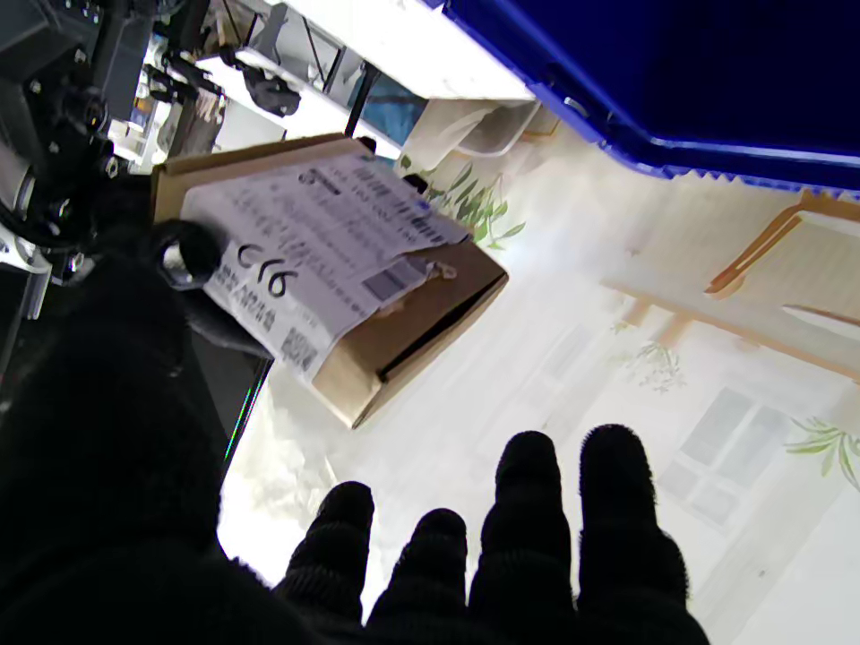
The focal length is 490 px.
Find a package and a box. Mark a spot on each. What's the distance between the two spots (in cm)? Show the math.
Package: pixel (356, 280), depth: about 17.6 cm
Box: pixel (380, 355), depth: about 16.0 cm
Offset across the image: about 2.8 cm
Depth offset = 17.6 - 16.0 = 1.6 cm
Total distance = sqrt(offset across the image^2 + depth offset^2) = sqrt(2.8^2 + 1.6^2) = 3.2 cm
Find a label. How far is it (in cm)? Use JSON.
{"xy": [324, 218], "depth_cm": 19.1}
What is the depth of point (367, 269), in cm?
18.3
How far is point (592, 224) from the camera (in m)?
0.771
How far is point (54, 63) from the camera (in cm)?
18.8
